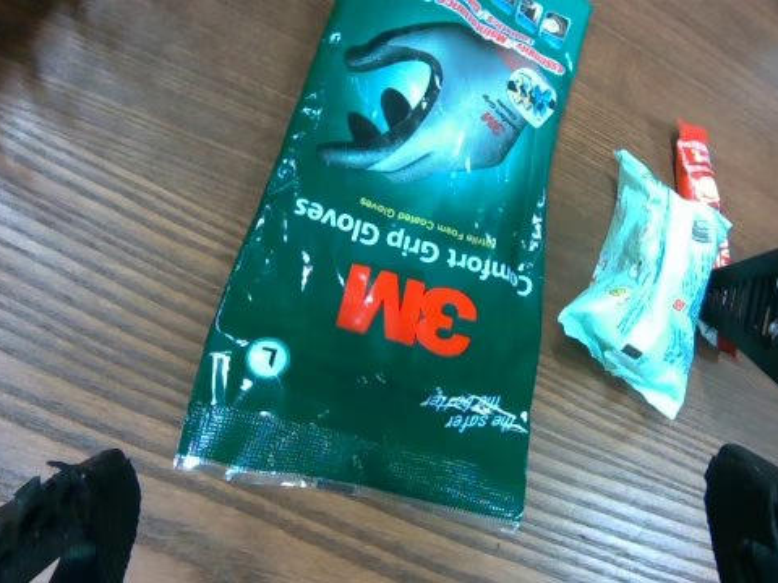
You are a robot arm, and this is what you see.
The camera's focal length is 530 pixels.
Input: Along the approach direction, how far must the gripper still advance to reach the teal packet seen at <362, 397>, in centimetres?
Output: about 10.1 centimetres
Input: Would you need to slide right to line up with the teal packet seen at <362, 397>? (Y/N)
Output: N
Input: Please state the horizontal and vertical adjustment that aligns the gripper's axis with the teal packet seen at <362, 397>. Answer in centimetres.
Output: left: 2.8 centimetres; down: 5.9 centimetres
